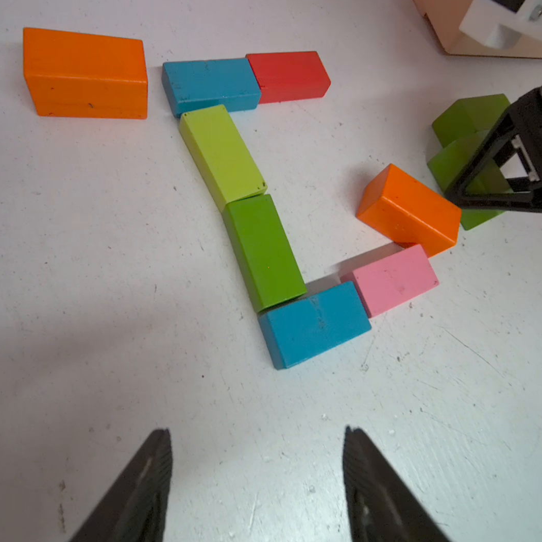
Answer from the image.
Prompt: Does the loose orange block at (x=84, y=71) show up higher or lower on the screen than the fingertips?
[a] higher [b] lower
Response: a

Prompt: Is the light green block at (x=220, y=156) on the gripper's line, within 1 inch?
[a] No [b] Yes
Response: a

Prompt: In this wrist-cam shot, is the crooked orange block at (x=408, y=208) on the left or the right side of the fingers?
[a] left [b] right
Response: b

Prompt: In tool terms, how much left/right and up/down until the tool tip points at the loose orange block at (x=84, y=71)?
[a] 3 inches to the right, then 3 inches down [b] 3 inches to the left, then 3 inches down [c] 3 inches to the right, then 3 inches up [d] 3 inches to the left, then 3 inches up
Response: d

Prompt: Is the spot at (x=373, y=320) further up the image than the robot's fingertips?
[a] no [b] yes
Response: b

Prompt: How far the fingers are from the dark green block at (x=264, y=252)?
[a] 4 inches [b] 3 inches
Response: a

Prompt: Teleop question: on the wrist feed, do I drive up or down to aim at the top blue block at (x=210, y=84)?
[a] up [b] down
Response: a

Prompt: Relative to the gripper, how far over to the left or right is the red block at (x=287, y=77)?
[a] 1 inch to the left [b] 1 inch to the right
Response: b

